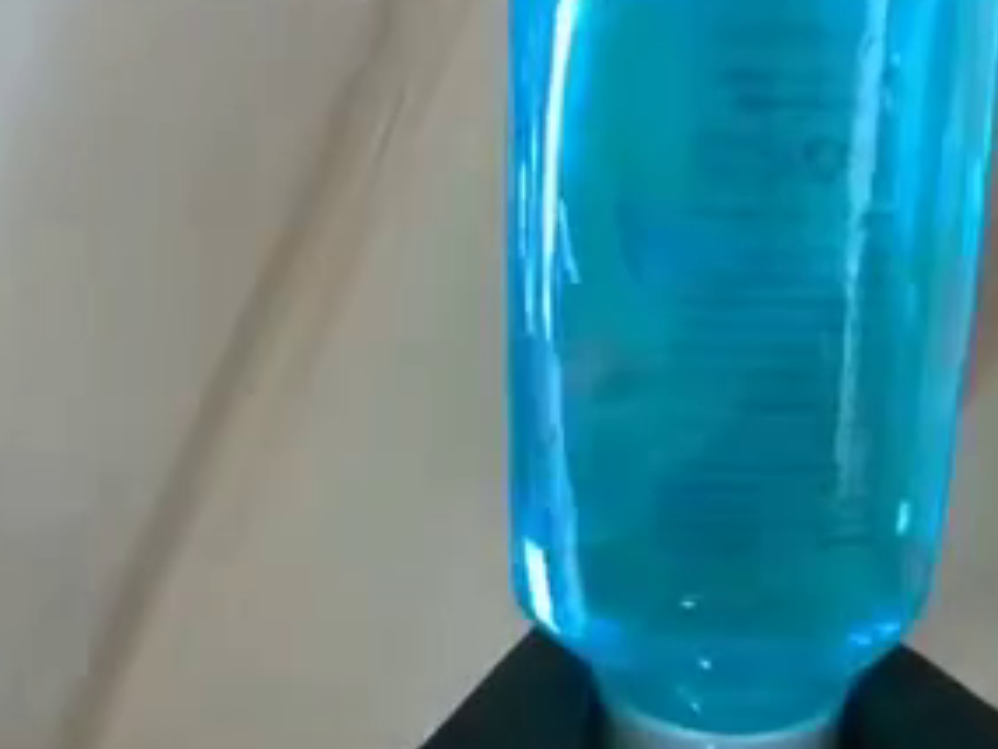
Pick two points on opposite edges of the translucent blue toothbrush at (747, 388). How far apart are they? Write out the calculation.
Real size: about 3.5 cm
Edge pixels: (509, 388), (961, 388)
Size in the image = 961 - 509 = 452 px
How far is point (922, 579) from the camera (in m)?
0.090
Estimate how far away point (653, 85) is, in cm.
7.6
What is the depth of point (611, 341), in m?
0.081
